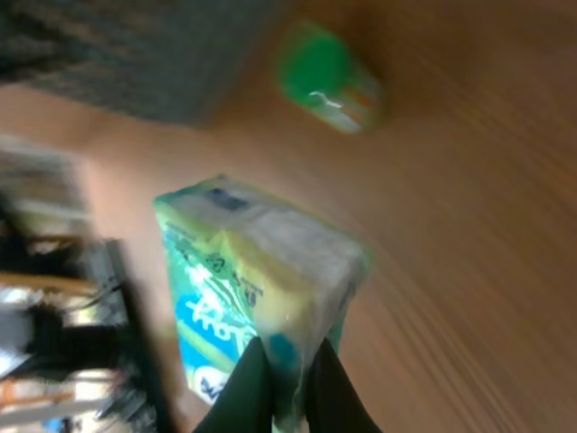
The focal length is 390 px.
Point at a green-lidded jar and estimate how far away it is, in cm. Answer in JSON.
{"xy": [328, 82], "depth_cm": 34.3}
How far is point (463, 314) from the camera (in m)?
0.31
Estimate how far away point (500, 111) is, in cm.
32.5
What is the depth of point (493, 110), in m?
0.33
